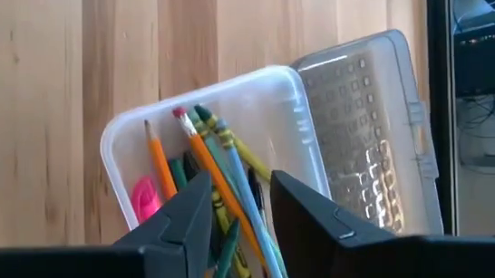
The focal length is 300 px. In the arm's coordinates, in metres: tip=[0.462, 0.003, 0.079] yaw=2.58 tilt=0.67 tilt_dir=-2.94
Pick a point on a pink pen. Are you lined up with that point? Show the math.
Pink pen: pixel (146, 202)
Where the gripper would land if it went straight down: (167, 172)
Offset right in the picture ≈ -0.013 m
Offset up in the picture ≈ -0.017 m
Picture right, in the arm's axes = (cos(yaw), sin(yaw)) = (cos(2.58), sin(2.58)) = (-0.846, 0.533)
Picture up, in the arm's axes = (-sin(yaw), cos(yaw)) = (-0.533, -0.846)
Move = offset right * picture right + offset up * picture up = -0.013 * (-0.846, 0.533) + (-0.017) * (-0.533, -0.846) = (0.020, 0.007) m
New position = tip + move = (0.462, 0.003) + (0.020, 0.007) = (0.482, 0.010) m
Distance to move = sqrt(0.020^2 + 0.007^2) = 0.021 m
Lined up (within 0.02 m)? 0.021 >= 0.02, so no
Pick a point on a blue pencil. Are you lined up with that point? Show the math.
Blue pencil: pixel (224, 134)
Where the gripper would land if it went straight down: (167, 172)
Offset right in the picture ≈ 0.036 m
Offset up in the picture ≈ 0.024 m
Picture right, in the arm's axes = (cos(yaw), sin(yaw)) = (cos(2.58), sin(2.58)) = (-0.846, 0.533)
Picture up, in the arm's axes = (-sin(yaw), cos(yaw)) = (-0.533, -0.846)
Move = offset right * picture right + offset up * picture up = 0.036 * (-0.846, 0.533) + 0.024 * (-0.533, -0.846) = (-0.043, -0.001) m
New position = tip + move = (0.462, 0.003) + (-0.043, -0.001) = (0.419, 0.002) m
Distance to move = sqrt((-0.043)^2 + (-0.001)^2) = 0.043 m
Lined up (within 0.02 m)? 0.043 >= 0.02, so no
